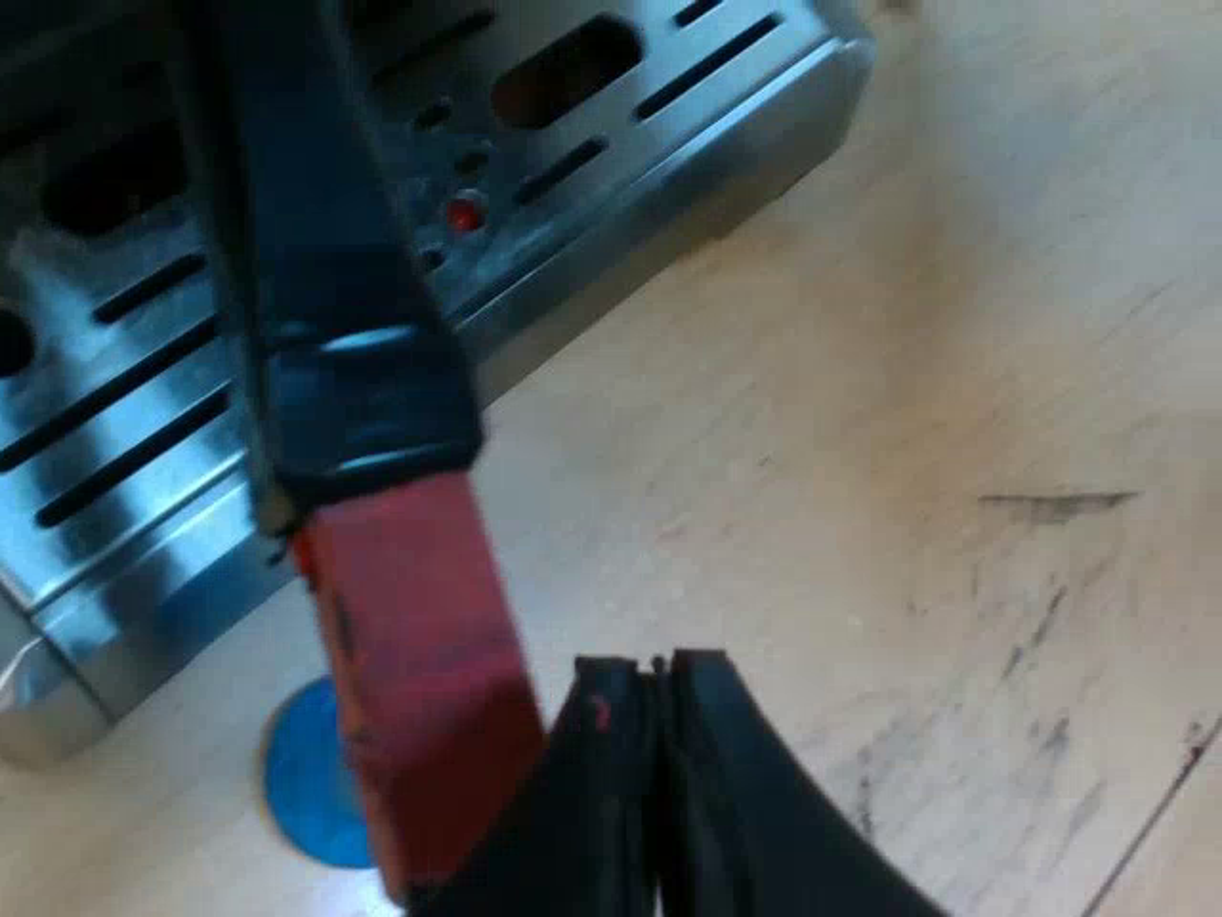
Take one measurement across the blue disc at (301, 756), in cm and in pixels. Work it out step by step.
Real size ≈ 4.4 cm
Edge pixels: (288, 697), (327, 865)
Size in the image = √((327 − 288)² + (865 − 697)²) = 172 px
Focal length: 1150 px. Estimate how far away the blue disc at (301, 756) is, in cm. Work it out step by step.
Distance from the camera = focal length × real size ÷ size in the image = 1150 × 4.4 ÷ 172 = 29.4 cm
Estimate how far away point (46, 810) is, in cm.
28.8
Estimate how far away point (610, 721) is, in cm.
9.9
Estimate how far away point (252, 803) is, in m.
0.302
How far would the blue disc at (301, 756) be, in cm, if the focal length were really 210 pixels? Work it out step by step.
Distance from the camera = focal length × real size ÷ size in the image = 210 × 4.4 ÷ 172 = 5.4 cm
